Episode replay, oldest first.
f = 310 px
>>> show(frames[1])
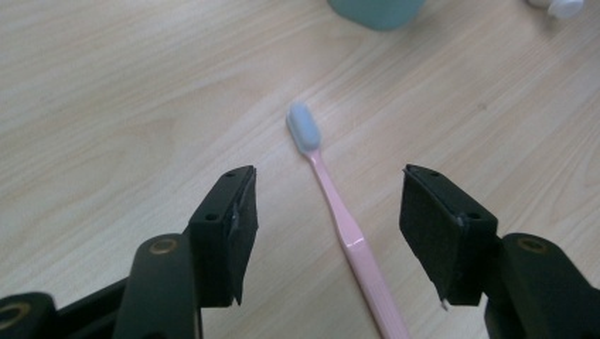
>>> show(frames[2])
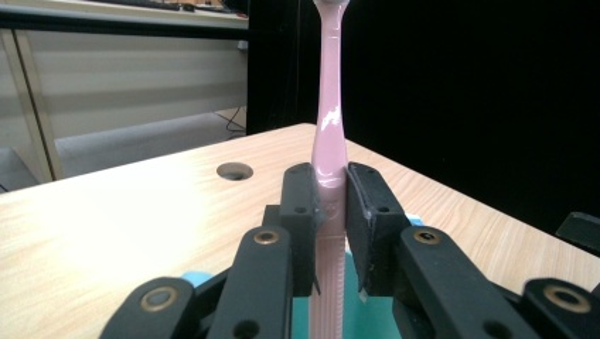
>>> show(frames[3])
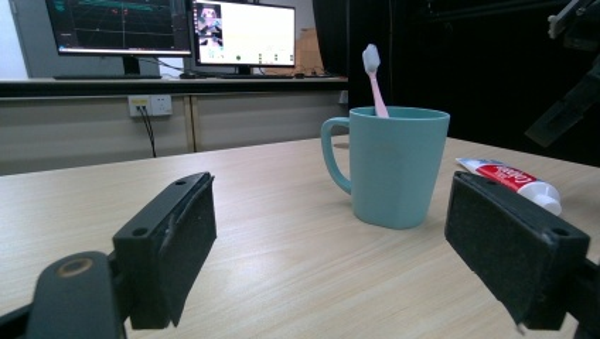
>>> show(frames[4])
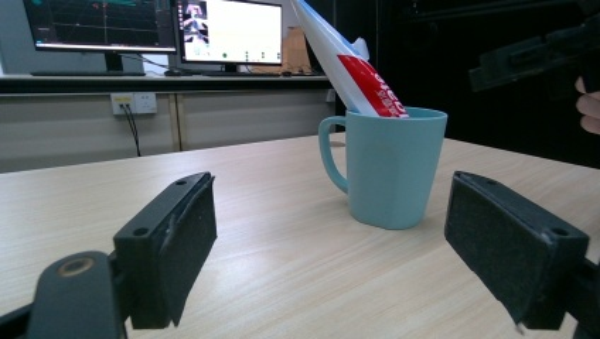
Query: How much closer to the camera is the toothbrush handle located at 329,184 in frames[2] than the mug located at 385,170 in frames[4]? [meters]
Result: 0.158 m
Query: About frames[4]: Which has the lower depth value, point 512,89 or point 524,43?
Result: point 524,43
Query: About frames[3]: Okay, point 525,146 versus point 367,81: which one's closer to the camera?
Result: point 525,146
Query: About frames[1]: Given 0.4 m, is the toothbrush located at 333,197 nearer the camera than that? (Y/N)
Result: Y
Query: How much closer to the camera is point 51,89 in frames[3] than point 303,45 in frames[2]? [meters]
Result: 0.264 m
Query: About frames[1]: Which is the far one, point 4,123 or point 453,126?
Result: point 453,126
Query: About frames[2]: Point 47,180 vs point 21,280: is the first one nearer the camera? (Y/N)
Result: N
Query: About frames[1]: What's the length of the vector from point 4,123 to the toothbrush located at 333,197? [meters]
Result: ~0.175 m
